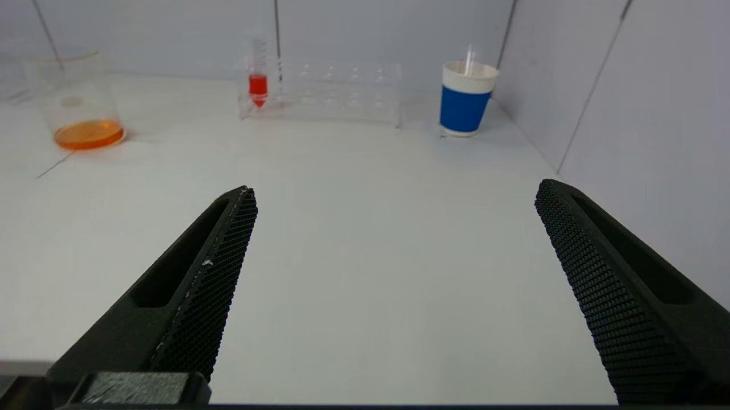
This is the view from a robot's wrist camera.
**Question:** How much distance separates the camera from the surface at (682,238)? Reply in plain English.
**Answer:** From the viewpoint of this photo, the surface at (682,238) is 28.9 centimeters away.

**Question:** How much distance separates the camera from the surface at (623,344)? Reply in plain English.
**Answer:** From the viewpoint of this photo, the surface at (623,344) is 8.2 centimeters away.

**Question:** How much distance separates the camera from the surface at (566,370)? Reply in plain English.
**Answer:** From the viewpoint of this photo, the surface at (566,370) is 24.6 centimeters away.

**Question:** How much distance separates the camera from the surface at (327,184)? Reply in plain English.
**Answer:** From the viewpoint of this photo, the surface at (327,184) is 41.5 centimeters away.

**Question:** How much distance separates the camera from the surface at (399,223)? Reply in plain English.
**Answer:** From the viewpoint of this photo, the surface at (399,223) is 36.5 centimeters away.

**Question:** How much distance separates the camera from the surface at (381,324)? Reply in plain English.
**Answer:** From the viewpoint of this photo, the surface at (381,324) is 26.7 centimeters away.

